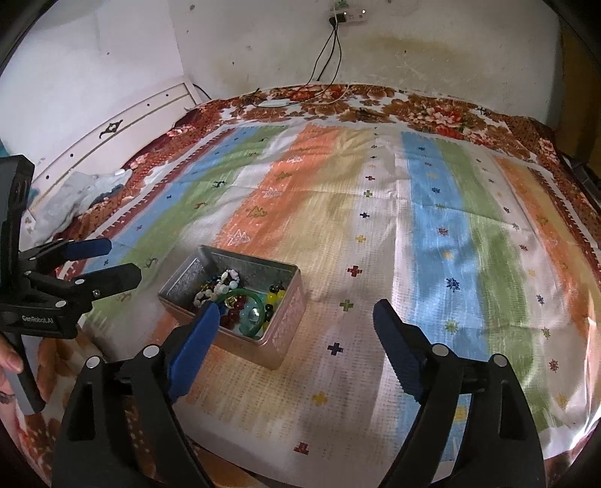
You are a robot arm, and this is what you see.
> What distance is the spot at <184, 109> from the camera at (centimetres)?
Depth: 103.1 cm.
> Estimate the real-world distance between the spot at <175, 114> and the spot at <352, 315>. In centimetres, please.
About 132.1 cm, straight-line.
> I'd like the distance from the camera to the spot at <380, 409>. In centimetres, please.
About 16.6 cm.
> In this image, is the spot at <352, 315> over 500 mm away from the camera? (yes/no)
no
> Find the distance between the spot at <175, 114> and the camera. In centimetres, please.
The camera is 98.8 cm from the spot at <175, 114>.
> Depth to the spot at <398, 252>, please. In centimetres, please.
That's 31.2 cm.
